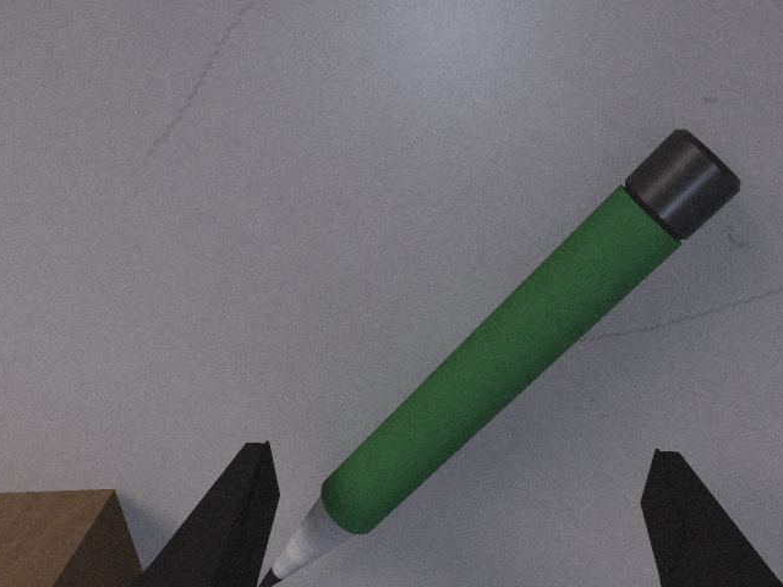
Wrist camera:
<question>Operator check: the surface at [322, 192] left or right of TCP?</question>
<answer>left</answer>
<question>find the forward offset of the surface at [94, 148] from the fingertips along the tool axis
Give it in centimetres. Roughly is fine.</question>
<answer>2</answer>
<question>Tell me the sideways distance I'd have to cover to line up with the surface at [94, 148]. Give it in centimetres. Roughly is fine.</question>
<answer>left 6</answer>
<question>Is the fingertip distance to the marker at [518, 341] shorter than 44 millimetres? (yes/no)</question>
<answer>yes</answer>
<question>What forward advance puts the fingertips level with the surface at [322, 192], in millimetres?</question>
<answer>18</answer>
